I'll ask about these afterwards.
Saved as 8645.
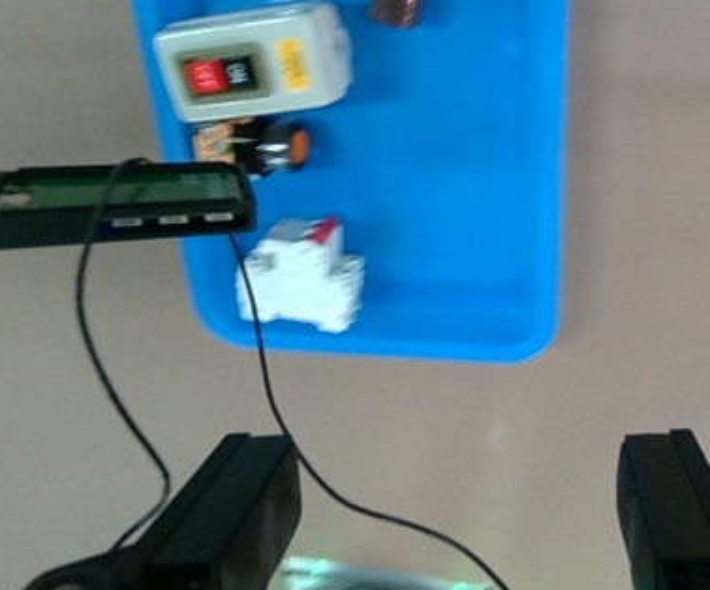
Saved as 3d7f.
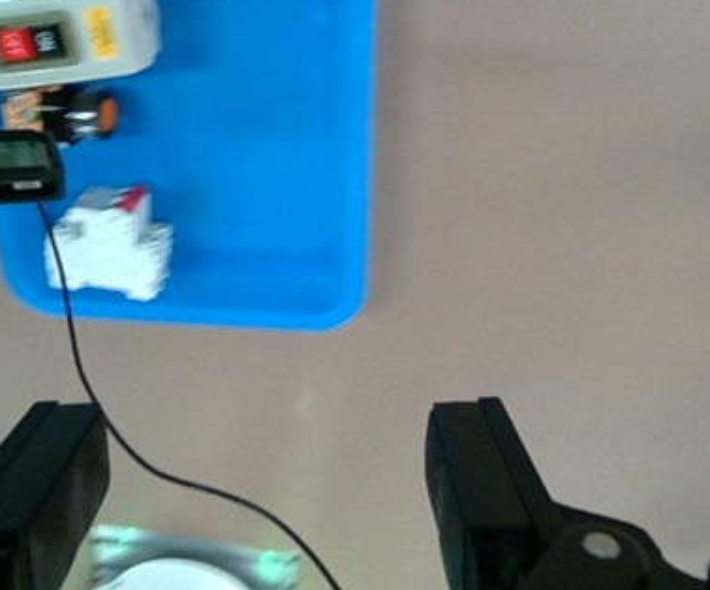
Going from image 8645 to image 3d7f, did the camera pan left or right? right
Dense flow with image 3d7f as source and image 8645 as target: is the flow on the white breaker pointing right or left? right
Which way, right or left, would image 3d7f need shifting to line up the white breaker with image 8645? right
